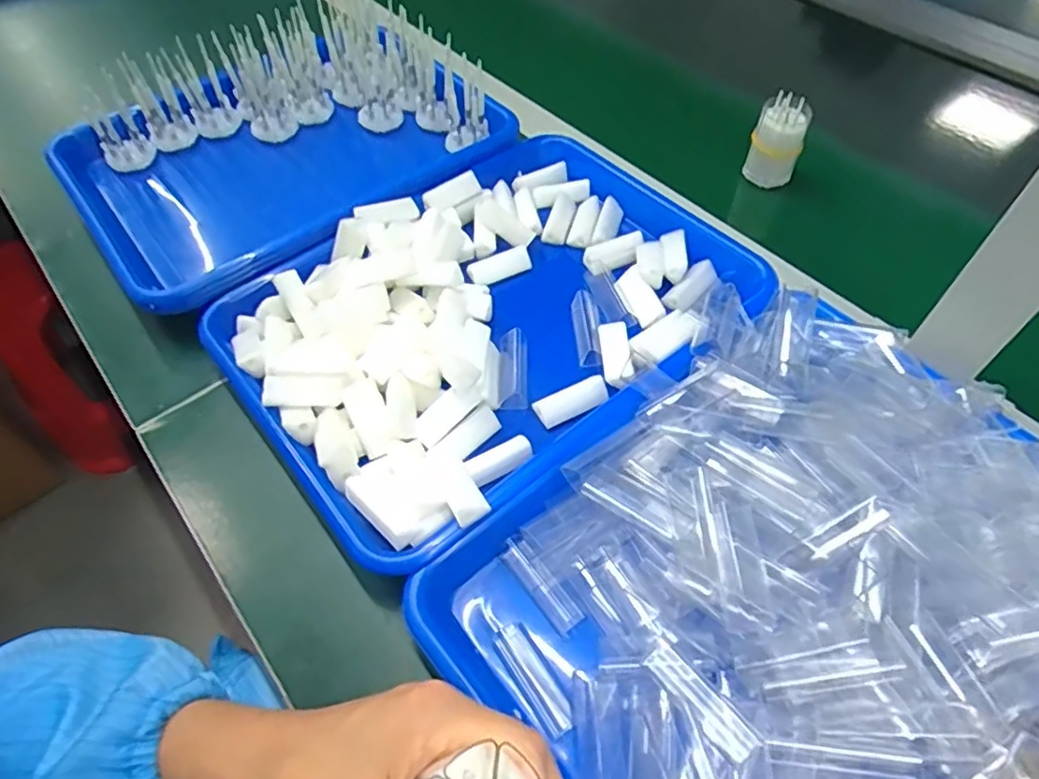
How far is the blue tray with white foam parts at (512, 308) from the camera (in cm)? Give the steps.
Endpoints: (339, 546), (750, 250)
Real size ~ 34.5 cm
Size in pixels = sqrt((750 - 339)**2 + (546 - 250)**2) = 506 px
Focal length ~ 630 px
Depth = focal length * real size / size in pixels = 630 * 34.5 / 506 = 43.0 cm
